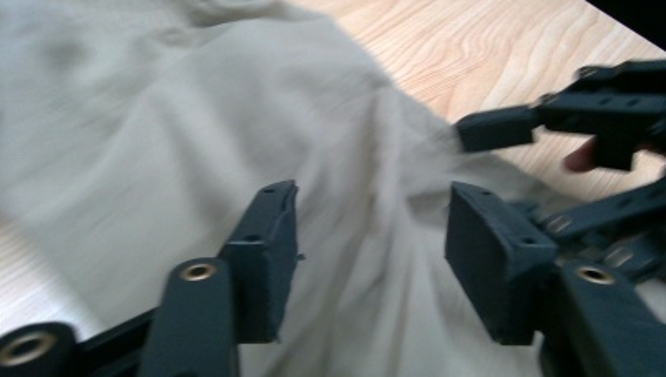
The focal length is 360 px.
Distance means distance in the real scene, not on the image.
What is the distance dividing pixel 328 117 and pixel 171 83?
96 mm

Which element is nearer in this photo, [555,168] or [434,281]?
[434,281]

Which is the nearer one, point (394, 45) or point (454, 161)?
point (454, 161)

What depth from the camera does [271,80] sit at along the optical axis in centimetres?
22.6

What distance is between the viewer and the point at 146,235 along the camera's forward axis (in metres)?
0.171

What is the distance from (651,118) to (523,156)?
8.6 centimetres

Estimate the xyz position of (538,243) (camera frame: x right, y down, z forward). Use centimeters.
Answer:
(4.1, 1.1, 7.1)

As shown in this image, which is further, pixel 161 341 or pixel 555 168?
pixel 555 168

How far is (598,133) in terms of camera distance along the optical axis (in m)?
0.169

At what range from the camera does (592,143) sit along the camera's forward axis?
0.182m

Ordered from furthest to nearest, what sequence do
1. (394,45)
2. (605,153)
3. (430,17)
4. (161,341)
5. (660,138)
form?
(430,17)
(394,45)
(605,153)
(660,138)
(161,341)

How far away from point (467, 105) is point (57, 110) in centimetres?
25.0

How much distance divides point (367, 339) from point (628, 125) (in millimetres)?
151

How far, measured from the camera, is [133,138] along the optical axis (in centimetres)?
19.5

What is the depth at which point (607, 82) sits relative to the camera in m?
0.170

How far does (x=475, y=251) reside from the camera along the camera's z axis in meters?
0.085

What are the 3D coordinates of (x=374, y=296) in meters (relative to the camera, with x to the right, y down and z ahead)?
(0.020, 0.051, 0.169)

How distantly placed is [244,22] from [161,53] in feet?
0.199

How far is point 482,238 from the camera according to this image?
81 millimetres

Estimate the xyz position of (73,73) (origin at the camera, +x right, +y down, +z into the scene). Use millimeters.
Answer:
(-150, -66, 210)

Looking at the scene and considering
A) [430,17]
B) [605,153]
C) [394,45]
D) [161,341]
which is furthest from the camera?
[430,17]

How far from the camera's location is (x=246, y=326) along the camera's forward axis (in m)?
0.075

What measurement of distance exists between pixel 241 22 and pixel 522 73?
214 millimetres
